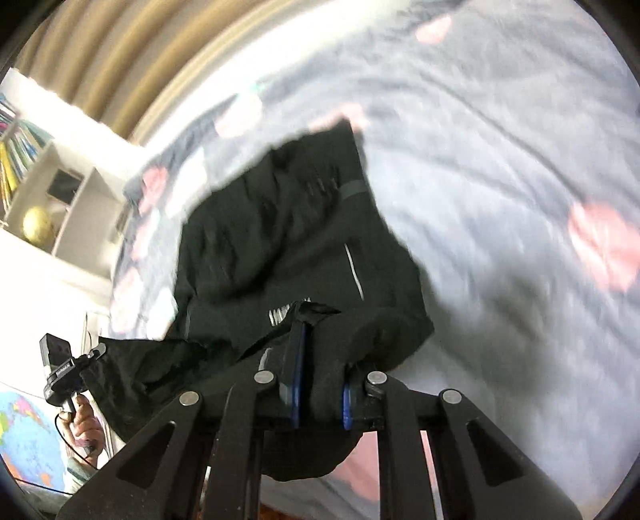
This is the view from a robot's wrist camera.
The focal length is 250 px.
Is pixel (487, 240) more in the foreground than pixel (329, 194)? Reply YES or NO.
Answer:
YES
Let me know the depth of pixel (158, 235). (Unit: mm)
Answer:
736 mm
Seen from the camera, which is farther off, pixel (244, 276) or pixel (252, 80)?
Answer:
pixel (252, 80)
How much more depth does pixel (331, 188) have than pixel (393, 261)? (Unit: mm)
Answer:
85 mm
If I drew a straight line from pixel (329, 194) to pixel (252, 80), how long would it be? (Unit: mm)
Answer:
731 mm
need distance pixel (393, 261) to pixel (331, 188)
(Unit: mm)
Answer:
156 mm
